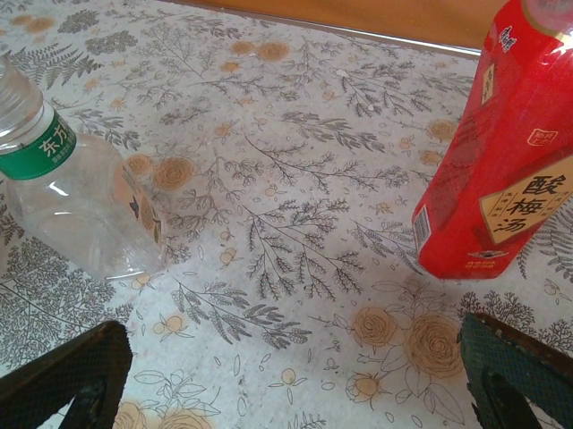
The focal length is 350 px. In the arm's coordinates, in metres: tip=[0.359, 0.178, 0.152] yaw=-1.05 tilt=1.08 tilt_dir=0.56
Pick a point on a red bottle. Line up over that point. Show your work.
Red bottle: pixel (504, 178)
Spot straight below the gripper: (312, 403)
Gap right in the picture ≈ 0.092 m
Gap up in the picture ≈ 0.074 m
Picture right, in the arm's axes = (cos(yaw), sin(yaw)) = (cos(-1.05), sin(-1.05)) = (0.498, -0.867)
Picture up, in the arm's axes = (-sin(yaw), cos(yaw)) = (0.867, 0.498)
Move = gap right · picture right + gap up · picture up = 0.092 · (0.498, -0.867) + 0.074 · (0.867, 0.498) = (0.110, -0.043) m
New position = tip + move = (0.359, 0.178) + (0.110, -0.043) = (0.469, 0.135) m
Distance to move = √(0.110² + (-0.043)²) = 0.118 m
Lined up to begin with (within 0.02 m)? 0.118 ≥ 0.02, so no
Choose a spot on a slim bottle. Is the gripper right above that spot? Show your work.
Slim bottle: pixel (74, 196)
Spot straight below the gripper: (312, 403)
Gap right in the picture ≈ -0.123 m
Gap up in the picture ≈ 0.090 m
Picture right, in the arm's axes = (cos(yaw), sin(yaw)) = (cos(-1.05), sin(-1.05)) = (0.498, -0.867)
Picture up, in the arm's axes = (-sin(yaw), cos(yaw)) = (0.867, 0.498)
Move = gap right · picture right + gap up · picture up = -0.123 · (0.498, -0.867) + 0.090 · (0.867, 0.498) = (0.017, 0.151) m
New position = tip + move = (0.359, 0.178) + (0.017, 0.151) = (0.376, 0.329) m
Distance to move = √(0.017² + 0.151²) = 0.152 m
Lined up (within 0.02 m)? 0.152 ≥ 0.02, so no
